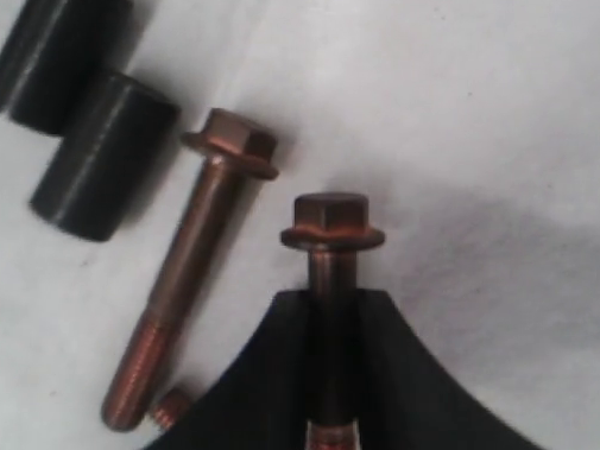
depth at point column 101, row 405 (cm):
15.2
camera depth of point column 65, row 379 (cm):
15.2
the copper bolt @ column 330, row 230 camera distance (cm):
10.7
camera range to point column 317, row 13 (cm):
13.1
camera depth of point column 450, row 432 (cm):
7.0
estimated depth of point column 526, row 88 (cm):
12.9
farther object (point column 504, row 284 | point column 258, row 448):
point column 504, row 284
